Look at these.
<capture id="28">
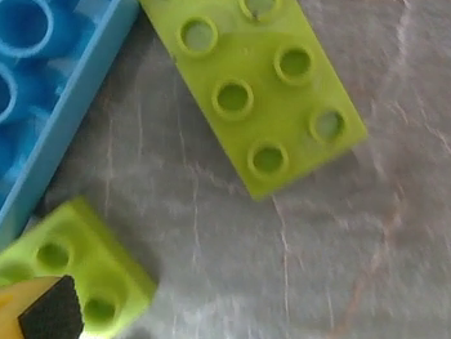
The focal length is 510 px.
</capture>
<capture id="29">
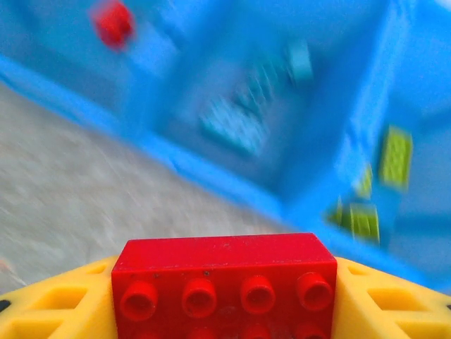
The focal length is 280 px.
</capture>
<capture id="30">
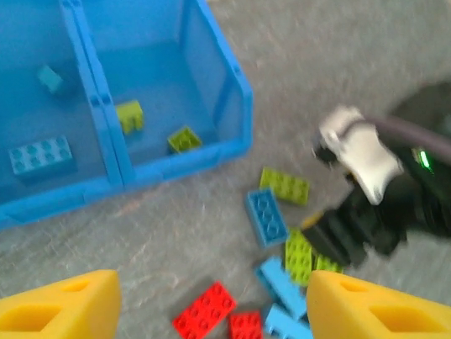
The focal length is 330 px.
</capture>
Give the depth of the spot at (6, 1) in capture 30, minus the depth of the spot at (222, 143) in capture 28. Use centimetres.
22.5
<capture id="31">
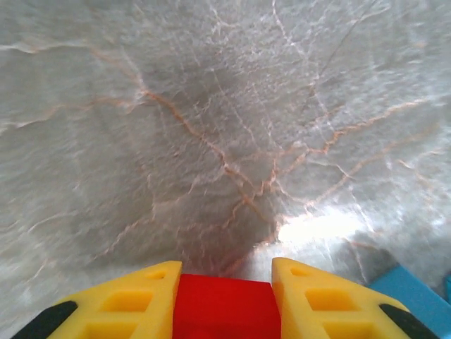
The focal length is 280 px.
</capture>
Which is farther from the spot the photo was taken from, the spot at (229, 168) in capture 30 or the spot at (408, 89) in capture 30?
spot at (408, 89) in capture 30
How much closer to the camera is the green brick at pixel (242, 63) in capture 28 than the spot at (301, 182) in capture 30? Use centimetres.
31.9
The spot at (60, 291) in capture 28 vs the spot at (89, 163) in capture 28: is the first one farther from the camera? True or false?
false
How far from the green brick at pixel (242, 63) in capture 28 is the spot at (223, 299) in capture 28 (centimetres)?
6.1
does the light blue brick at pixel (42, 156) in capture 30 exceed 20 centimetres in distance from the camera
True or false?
true
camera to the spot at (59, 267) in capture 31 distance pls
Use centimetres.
9.9
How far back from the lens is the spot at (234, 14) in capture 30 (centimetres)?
55.3
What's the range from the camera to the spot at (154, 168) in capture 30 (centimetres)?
35.3
